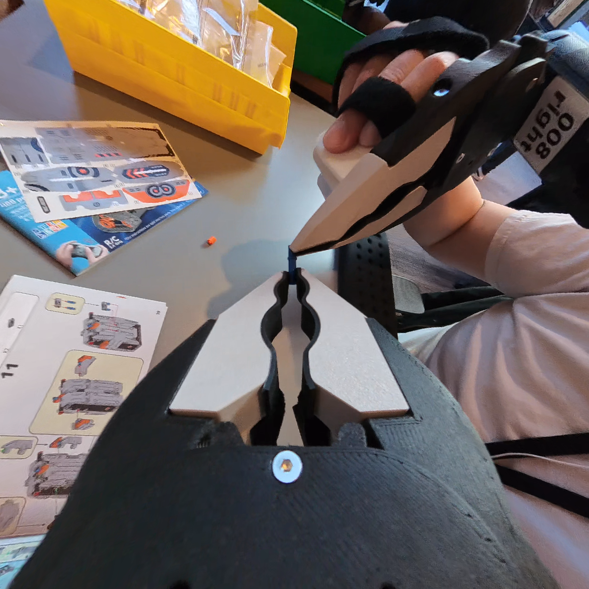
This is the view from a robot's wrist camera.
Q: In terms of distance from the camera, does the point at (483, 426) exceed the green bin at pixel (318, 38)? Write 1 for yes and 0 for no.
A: 0
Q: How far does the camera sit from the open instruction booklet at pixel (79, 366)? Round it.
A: 22 cm
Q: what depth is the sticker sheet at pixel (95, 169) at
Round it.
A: 29 cm
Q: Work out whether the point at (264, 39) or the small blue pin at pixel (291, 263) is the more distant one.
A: the point at (264, 39)
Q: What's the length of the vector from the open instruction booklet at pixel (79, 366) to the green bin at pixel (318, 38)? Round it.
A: 67 cm
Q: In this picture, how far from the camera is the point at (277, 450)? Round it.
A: 5 cm
